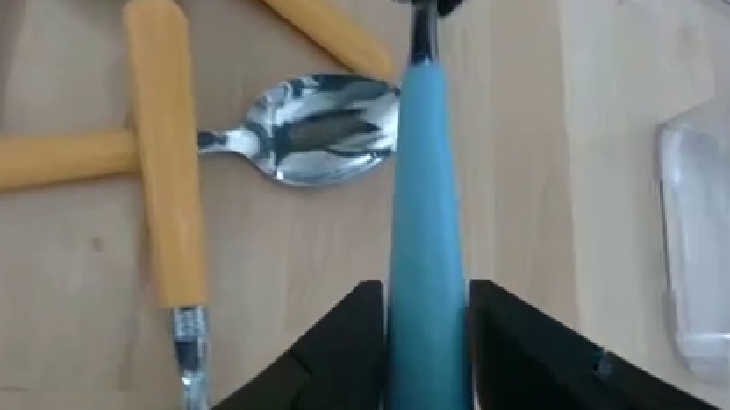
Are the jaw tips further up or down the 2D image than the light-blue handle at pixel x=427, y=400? Up.
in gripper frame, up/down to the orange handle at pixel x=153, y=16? Up: 49 mm.
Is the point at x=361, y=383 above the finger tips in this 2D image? No.
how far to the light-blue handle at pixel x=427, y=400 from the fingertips 23 mm.
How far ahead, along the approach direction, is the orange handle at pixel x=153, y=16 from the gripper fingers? 82 mm.
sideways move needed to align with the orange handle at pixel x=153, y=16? Left: 75 mm.
